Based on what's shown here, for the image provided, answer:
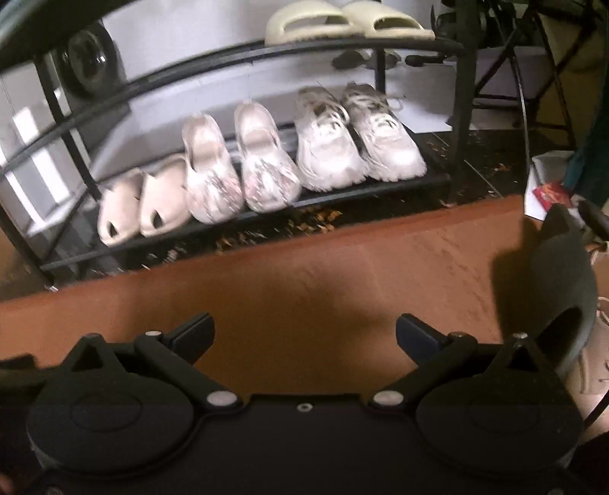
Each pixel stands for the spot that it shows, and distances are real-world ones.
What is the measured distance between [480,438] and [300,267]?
1.095 ft

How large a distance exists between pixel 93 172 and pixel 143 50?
0.928 m

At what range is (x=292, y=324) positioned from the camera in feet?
1.028

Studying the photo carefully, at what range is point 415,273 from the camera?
33.8 centimetres

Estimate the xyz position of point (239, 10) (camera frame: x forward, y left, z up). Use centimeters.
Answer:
(107.7, 35.0, 127.5)

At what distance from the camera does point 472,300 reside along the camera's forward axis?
29.8cm

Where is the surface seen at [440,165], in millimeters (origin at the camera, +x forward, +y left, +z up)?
(391, -209, 131)

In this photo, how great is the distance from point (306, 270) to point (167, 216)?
0.220 meters

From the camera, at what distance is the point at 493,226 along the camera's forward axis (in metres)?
0.374

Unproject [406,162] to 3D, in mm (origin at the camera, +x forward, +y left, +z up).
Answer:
(364, -140, 122)

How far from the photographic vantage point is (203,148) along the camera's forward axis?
42.0cm

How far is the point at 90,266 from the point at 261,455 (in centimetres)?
55.6

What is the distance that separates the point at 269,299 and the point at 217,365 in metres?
0.102

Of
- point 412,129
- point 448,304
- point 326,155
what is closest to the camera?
point 448,304

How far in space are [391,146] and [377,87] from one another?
266 millimetres

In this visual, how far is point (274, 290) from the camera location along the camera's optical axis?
0.349 m

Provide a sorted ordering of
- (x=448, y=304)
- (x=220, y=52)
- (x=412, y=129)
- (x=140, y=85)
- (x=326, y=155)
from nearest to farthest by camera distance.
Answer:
(x=140, y=85)
(x=448, y=304)
(x=326, y=155)
(x=220, y=52)
(x=412, y=129)

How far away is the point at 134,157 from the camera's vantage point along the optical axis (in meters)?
0.776

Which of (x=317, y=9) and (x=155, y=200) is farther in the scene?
(x=155, y=200)

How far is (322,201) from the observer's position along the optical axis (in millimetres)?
373

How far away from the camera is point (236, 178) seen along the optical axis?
1.209 ft

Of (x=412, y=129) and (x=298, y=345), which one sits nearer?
(x=298, y=345)

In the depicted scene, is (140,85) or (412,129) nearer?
(140,85)
